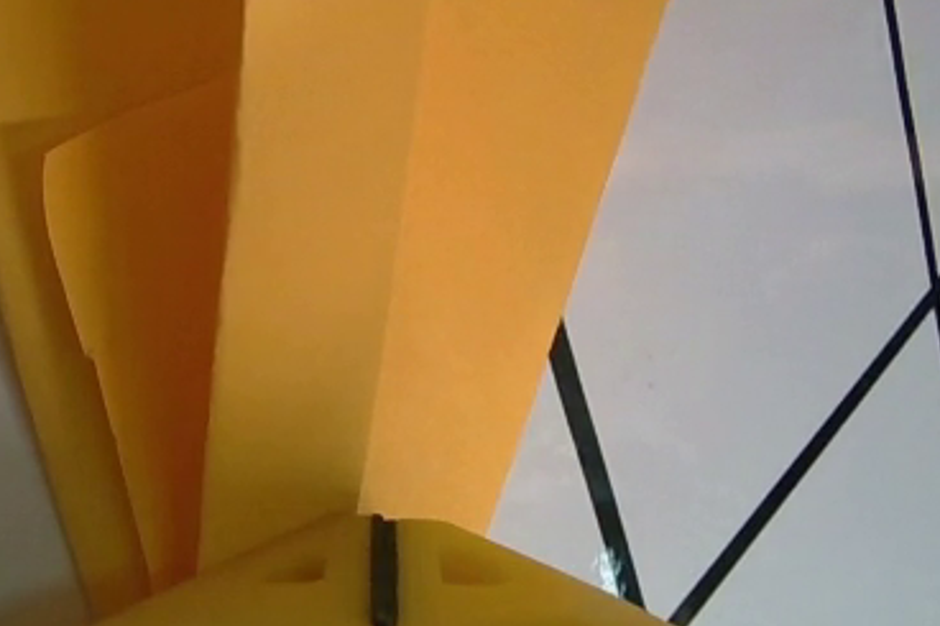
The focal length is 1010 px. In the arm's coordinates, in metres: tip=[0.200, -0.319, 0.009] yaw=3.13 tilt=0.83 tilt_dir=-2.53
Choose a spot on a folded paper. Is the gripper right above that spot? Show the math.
Folded paper: pixel (422, 44)
Where the gripper would land: (351, 557)
Gap right in the image ≈ 0.002 m
Gap up in the image ≈ 0.049 m
Image right, in the arm's axes = (cos(yaw), sin(yaw)) = (cos(3.13), sin(3.13)) = (-1.000, 0.012)
Image up, in the arm's axes = (-sin(yaw), cos(yaw)) = (-0.012, -1.000)
Move = gap right × image right + gap up × image up = 0.002 × (-1.000, 0.012) + 0.049 × (-0.012, -1.000) = (-0.003, -0.049) m
Goal = tip + move = (0.200, -0.319) + (-0.003, -0.049) = (0.197, -0.368) m
Distance to move = √((-0.003)² + (-0.049)²) = 0.049 m
Lined up (within 0.02 m)? 0.049 ≥ 0.02, so no
